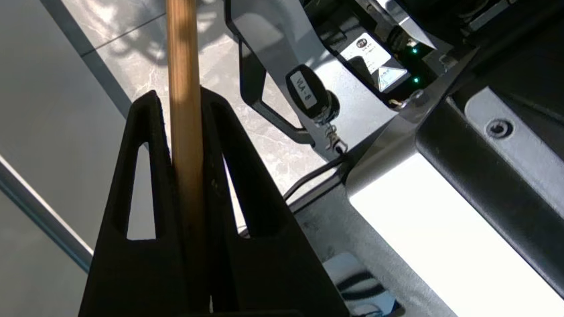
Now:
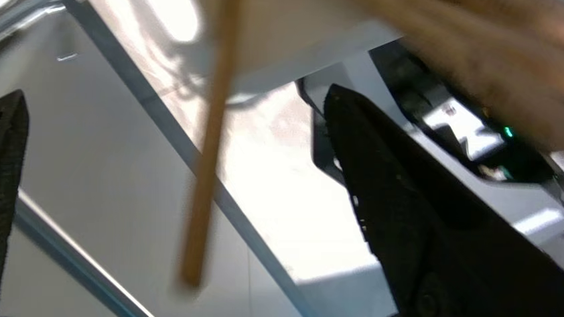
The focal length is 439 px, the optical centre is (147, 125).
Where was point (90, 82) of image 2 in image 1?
[22, 19]
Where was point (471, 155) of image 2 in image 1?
[381, 87]
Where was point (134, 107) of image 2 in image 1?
[69, 53]
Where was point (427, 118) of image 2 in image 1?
[342, 50]
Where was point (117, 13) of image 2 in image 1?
out of view
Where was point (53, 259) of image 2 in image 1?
out of view
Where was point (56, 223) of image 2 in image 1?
out of view
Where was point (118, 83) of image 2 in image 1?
[53, 28]
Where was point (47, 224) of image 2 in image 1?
out of view
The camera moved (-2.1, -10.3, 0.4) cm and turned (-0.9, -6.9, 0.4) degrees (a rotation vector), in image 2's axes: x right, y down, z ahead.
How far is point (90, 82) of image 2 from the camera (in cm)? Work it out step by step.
Same point in image 1: (22, 19)
Lens distortion: small
Without the rotation = (22, 19) rotated by (0.9, 6.9, -0.4) degrees = (76, 15)
Shift in y = 15 - 82 = -67 px
Pixels from centre = 15 - 125 = -110 px
Depth = (focal length * move down - pixels from centre * move ahead) / shift = (439 * (-10.3) - (-110) * 0.4) / (-67) = (-4521.7 - (-44)) / (-67) = -4477.7 / (-67) = 66.8 cm
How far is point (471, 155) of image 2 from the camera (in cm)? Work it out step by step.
Same point in image 1: (381, 87)
Lens distortion: too large to triangulate
Depth ~ 56.2 cm
